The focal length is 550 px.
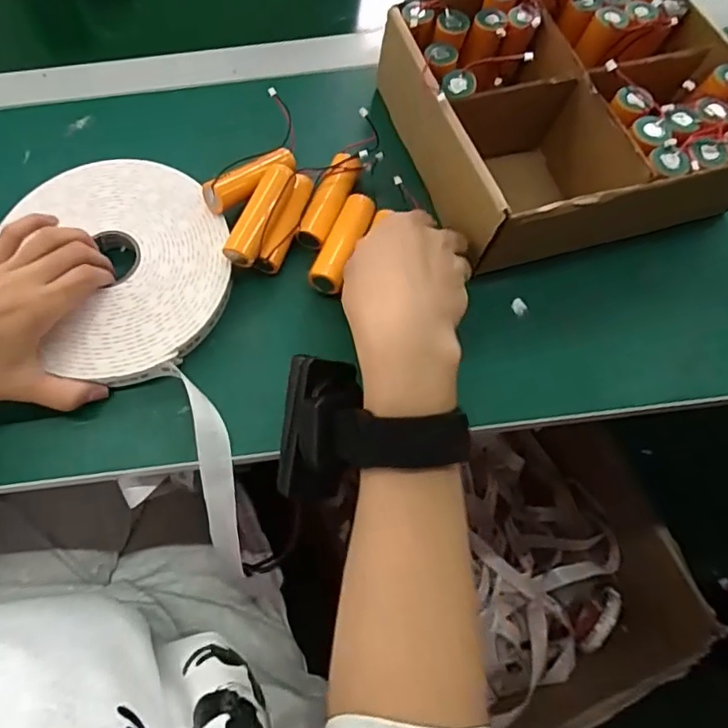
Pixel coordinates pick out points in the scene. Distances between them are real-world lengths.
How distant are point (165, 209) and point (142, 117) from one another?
12.3 cm

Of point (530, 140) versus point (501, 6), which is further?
point (530, 140)

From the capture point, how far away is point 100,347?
0.315 meters

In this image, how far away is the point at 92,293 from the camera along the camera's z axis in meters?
0.312

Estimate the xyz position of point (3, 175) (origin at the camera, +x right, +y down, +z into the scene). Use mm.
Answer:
(-312, -163, 411)

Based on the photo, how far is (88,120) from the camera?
391 millimetres

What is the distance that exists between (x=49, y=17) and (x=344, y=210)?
0.835m

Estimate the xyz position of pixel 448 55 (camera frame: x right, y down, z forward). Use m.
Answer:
(0.052, -0.204, 0.353)

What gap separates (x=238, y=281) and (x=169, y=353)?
2.79 inches

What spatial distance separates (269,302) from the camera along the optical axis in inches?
14.13

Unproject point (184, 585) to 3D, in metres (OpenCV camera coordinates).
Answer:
(-0.153, 0.177, 0.465)

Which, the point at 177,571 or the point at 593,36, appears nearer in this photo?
the point at 593,36

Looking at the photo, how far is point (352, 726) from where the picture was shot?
0.858ft

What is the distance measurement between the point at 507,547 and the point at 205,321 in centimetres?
63.9

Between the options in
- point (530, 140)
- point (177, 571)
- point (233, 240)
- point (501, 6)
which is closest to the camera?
point (233, 240)

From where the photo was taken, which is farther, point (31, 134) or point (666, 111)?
point (31, 134)

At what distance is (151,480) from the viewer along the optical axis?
1.124 ft

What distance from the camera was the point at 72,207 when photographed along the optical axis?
34.1 centimetres

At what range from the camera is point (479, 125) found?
1.225 ft

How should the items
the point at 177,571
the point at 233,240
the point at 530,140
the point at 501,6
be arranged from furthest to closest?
the point at 177,571
the point at 530,140
the point at 501,6
the point at 233,240

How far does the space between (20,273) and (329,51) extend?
0.324 metres

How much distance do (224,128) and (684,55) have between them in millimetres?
326

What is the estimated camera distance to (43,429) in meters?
0.317
